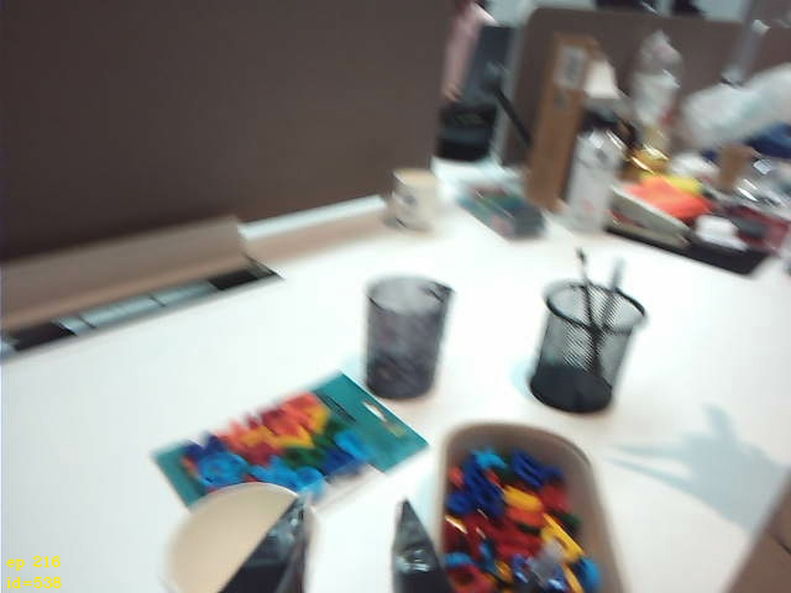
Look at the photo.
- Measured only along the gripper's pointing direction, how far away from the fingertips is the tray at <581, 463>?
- 232 millimetres.
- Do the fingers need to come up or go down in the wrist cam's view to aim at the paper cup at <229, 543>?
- Down, in the camera frame.
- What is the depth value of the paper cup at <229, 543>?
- 313 millimetres.
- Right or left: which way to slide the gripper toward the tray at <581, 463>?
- Going by the photo, right.
